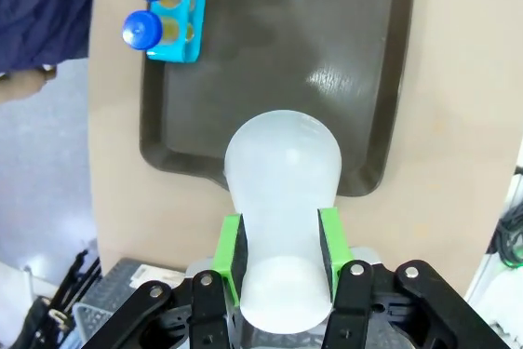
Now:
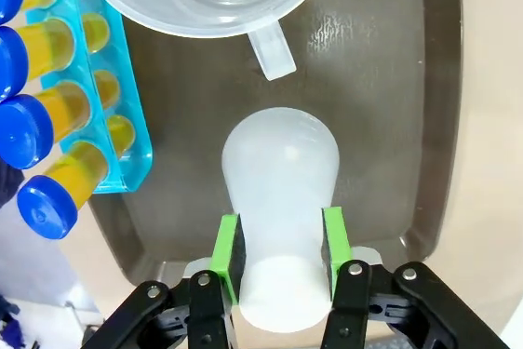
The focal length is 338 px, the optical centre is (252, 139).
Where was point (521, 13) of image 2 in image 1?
[465, 26]
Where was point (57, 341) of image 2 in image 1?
[3, 305]
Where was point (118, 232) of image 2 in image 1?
[151, 108]
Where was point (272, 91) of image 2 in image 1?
[287, 32]
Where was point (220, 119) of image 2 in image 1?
[250, 42]
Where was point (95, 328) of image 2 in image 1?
[48, 303]
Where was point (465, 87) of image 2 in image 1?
[416, 65]
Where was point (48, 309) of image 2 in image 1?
[5, 269]
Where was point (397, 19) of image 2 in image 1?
[373, 7]
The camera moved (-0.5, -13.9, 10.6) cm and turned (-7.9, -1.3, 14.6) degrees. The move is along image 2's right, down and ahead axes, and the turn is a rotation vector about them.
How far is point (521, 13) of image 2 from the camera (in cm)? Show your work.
In image 1: (465, 26)
Lens distortion: too large to triangulate
Depth ≈ 20.1 cm
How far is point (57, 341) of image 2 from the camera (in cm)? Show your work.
In image 1: (3, 305)
Lens distortion: too large to triangulate
Depth ≈ 204.9 cm
